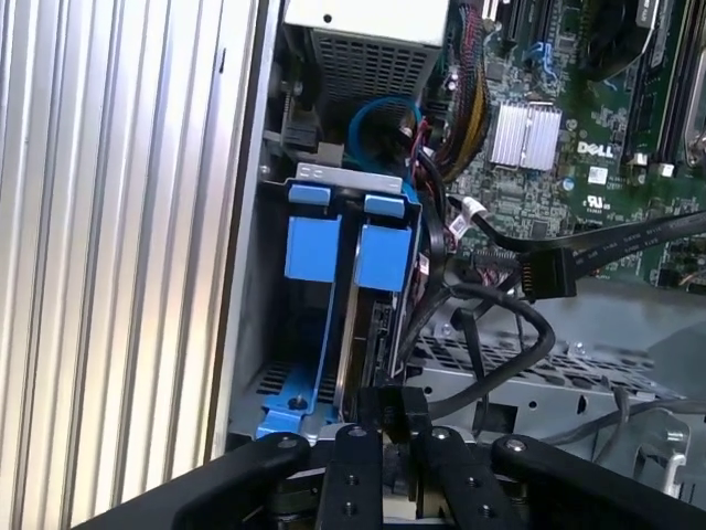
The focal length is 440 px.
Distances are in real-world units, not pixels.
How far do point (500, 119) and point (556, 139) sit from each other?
0.139 feet

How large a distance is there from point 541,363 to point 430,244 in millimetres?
140

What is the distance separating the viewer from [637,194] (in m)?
0.31

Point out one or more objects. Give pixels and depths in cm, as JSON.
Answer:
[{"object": "slats", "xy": [110, 242], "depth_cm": 33.4}]

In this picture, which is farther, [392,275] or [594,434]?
[594,434]

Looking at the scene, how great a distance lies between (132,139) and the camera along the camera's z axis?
0.33 metres

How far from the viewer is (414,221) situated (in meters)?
0.18

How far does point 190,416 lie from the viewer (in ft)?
1.14

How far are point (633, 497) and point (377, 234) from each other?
12.1 centimetres

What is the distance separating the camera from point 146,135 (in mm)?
329

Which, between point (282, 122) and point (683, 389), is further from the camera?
point (683, 389)

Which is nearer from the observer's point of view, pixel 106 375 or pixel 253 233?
pixel 253 233

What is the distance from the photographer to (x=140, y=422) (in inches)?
13.65

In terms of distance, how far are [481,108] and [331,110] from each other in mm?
83

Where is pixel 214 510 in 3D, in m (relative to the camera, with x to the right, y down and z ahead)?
(-0.028, 0.049, 0.088)

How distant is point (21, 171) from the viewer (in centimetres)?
32.7

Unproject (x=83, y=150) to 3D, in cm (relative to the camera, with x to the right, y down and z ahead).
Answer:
(-20.5, -9.0, 32.8)

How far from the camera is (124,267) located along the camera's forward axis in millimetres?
336
